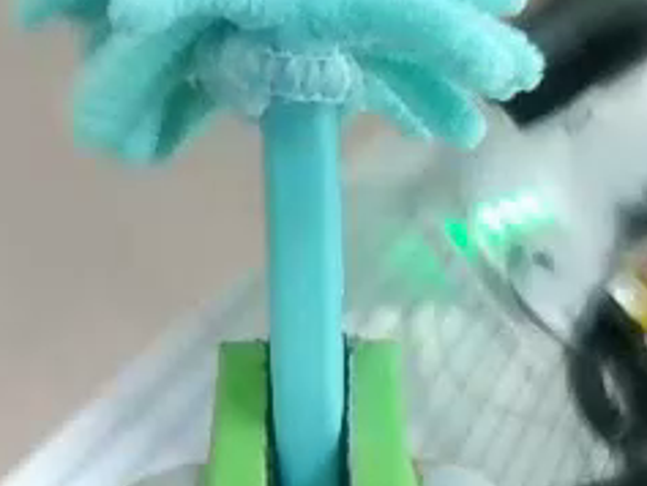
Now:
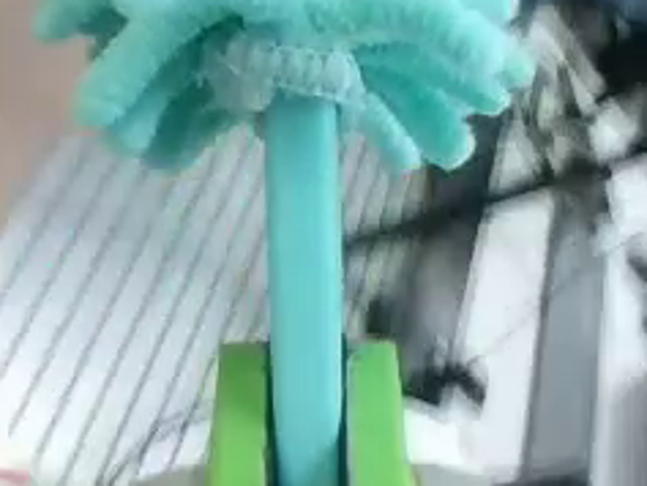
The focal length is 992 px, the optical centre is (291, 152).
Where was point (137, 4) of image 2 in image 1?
moved
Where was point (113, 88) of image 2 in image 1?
moved
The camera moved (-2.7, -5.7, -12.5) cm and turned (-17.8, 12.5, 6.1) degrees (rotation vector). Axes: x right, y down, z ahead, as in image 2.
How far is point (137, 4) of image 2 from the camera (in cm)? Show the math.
Match in image 1: it moved, so can't triangulate
Estimated depth: about 12.0 cm
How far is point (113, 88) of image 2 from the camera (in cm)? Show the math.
Match in image 1: it moved, so can't triangulate
Estimated depth: about 12.8 cm
